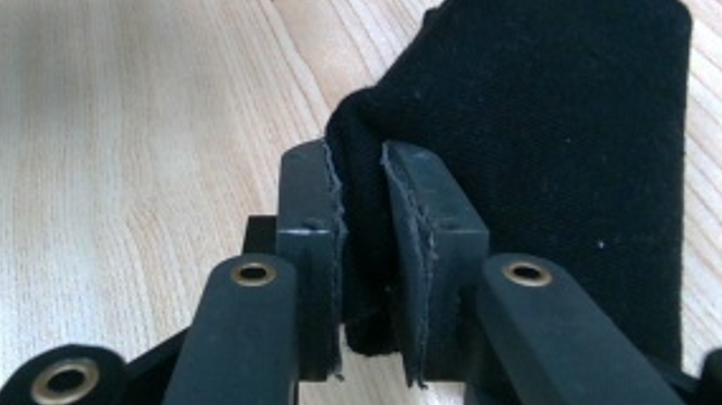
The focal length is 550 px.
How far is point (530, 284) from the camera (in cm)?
6.7
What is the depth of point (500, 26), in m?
0.092
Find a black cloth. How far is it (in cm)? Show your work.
Position in the image: (530, 87)
Opposite edges: (328, 130), (682, 139)
Size in the image = √((682 − 328)² + (139 − 130)²) = 354 px
Real size ≈ 6.2 cm
Depth = focal length × real size ÷ size in the image = 550 × 6.2 ÷ 354 = 9.6 cm
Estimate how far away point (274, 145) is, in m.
0.167
